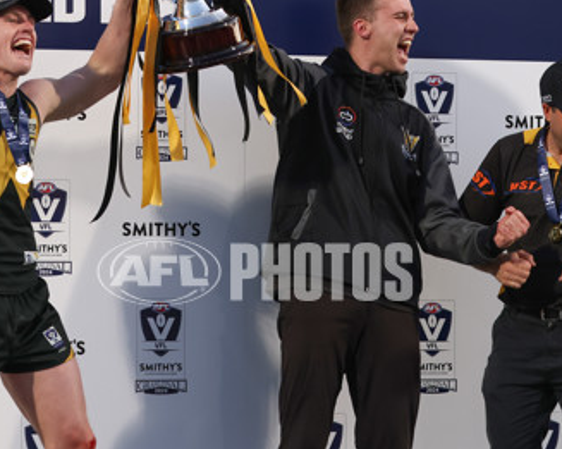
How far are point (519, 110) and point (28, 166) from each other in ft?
6.76

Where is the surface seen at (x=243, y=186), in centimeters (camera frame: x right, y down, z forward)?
(-14, -14, 633)

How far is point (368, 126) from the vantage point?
598cm

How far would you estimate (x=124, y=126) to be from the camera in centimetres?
624

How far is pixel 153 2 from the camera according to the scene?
581cm

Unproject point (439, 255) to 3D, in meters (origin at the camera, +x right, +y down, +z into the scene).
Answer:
(0.54, 0.11, 5.94)

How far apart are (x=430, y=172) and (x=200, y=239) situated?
88 centimetres

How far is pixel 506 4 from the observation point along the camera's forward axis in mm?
6576

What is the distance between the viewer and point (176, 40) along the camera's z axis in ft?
19.0

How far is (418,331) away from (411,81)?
3.30 ft

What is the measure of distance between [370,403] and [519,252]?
2.40 ft

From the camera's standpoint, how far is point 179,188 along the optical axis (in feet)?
20.6

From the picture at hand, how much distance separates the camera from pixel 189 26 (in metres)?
5.74

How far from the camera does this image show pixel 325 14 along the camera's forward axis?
637 centimetres

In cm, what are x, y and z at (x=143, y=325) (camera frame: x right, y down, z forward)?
(-50, 37, 622)

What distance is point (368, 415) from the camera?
5919mm

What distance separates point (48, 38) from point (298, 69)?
92 centimetres

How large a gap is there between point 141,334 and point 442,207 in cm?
118
